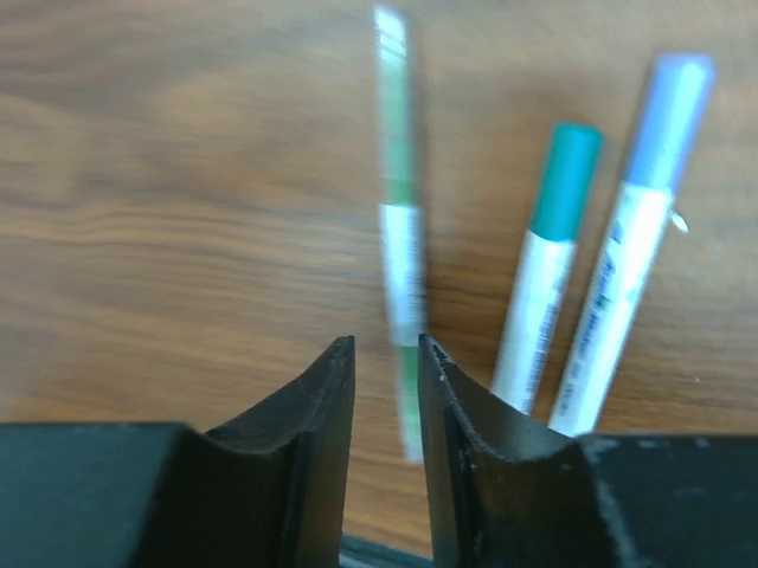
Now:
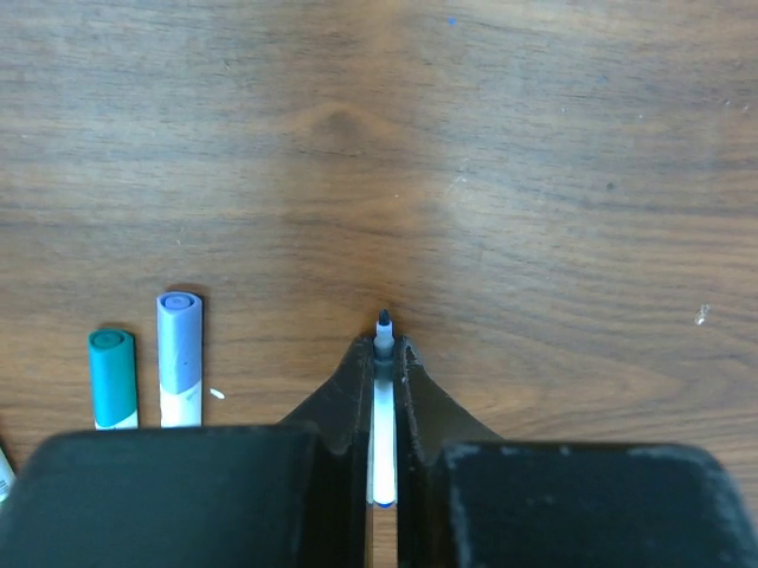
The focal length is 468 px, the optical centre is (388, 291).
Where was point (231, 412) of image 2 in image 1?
[691, 254]
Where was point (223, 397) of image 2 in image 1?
[686, 230]
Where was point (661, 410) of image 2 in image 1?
out of view
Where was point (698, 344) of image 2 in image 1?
out of view
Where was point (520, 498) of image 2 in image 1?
on the gripper
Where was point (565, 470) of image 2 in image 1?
on the gripper
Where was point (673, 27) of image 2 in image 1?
out of view
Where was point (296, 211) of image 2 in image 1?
out of view
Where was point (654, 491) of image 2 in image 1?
on the gripper
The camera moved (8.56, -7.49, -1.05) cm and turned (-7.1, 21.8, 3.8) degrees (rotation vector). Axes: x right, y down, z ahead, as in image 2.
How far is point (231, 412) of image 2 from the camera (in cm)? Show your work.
In image 1: (691, 254)
Lens distortion: small
Without the rotation = (691, 254) rotated by (7.1, -21.8, -3.8) degrees = (479, 192)
Parallax in x = 479 - 231 = 248 px
Pixels from centre = 479 - 388 = 91 px
Depth = (focal length * move right - pixels from centre * move ahead) / parallax = (468 * 8.56 - 91 * (-1.05)) / 248 = (4006.08 - (-95.55)) / 248 = 4101.63 / 248 = 16.5 cm
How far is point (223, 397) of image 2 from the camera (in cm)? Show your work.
In image 1: (686, 230)
Lens distortion: small
Without the rotation = (686, 230) rotated by (7.1, -21.8, -3.8) degrees = (475, 170)
Parallax in x = 475 - 223 = 252 px
Pixels from centre = 475 - 388 = 87 px
Depth = (focal length * move right - pixels from centre * move ahead) / parallax = (468 * 8.56 - 87 * (-1.05)) / 252 = (4006.08 - (-91.35)) / 252 = 4097.43 / 252 = 16.3 cm
